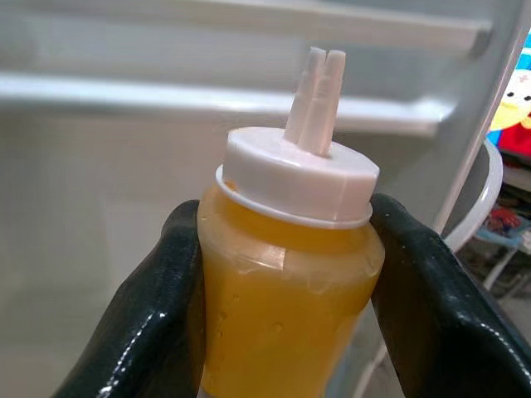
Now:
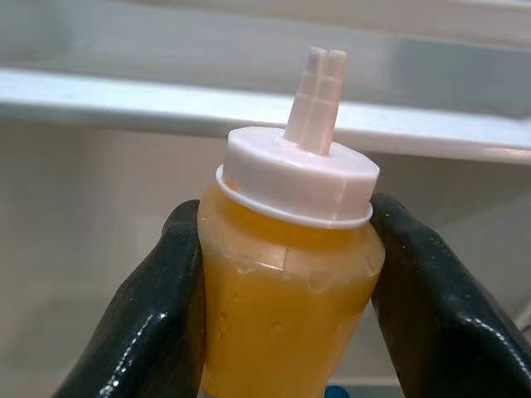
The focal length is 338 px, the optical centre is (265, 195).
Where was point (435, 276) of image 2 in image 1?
on the gripper
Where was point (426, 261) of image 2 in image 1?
on the gripper
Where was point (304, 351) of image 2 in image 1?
on the gripper
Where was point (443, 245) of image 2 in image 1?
on the gripper
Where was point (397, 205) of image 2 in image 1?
on the gripper
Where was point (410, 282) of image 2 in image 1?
on the gripper
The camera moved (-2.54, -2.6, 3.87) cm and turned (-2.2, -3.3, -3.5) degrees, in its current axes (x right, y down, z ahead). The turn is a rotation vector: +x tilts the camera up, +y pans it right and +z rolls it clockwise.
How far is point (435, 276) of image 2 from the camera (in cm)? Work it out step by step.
Match in image 1: it moves with the camera, so can't triangulate
Depth by eye ≈ 6.1 cm
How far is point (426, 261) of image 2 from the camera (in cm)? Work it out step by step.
Match in image 1: it moves with the camera, so can't triangulate
Depth by eye ≈ 6.4 cm
